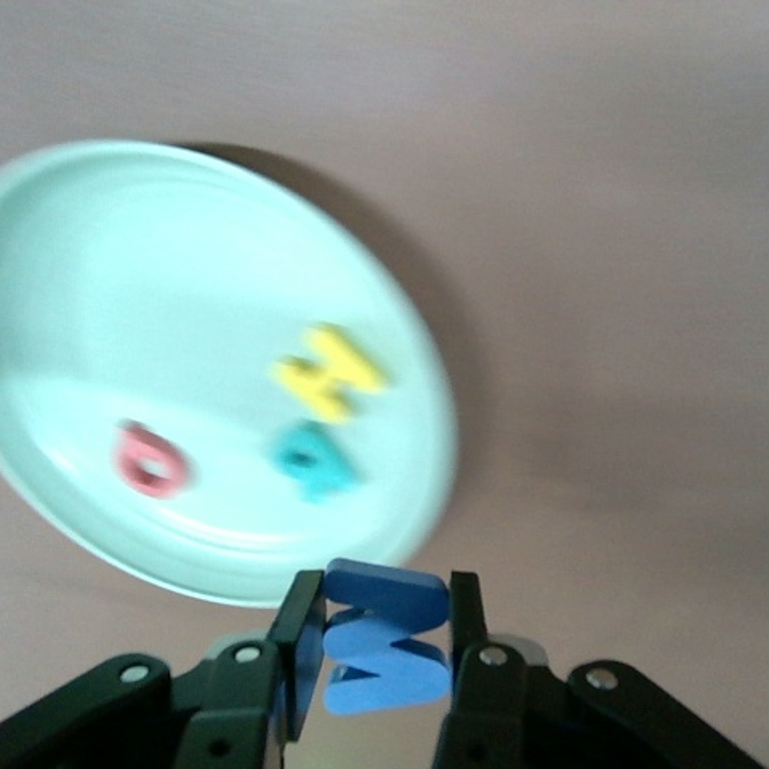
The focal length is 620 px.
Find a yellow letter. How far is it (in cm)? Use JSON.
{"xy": [327, 374], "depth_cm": 23.3}
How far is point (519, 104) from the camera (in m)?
0.189
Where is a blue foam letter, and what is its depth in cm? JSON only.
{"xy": [375, 636], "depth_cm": 14.4}
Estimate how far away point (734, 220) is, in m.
0.195
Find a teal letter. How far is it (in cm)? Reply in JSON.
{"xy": [316, 458], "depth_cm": 25.5}
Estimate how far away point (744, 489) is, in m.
0.241
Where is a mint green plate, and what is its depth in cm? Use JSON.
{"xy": [53, 241], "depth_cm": 23.1}
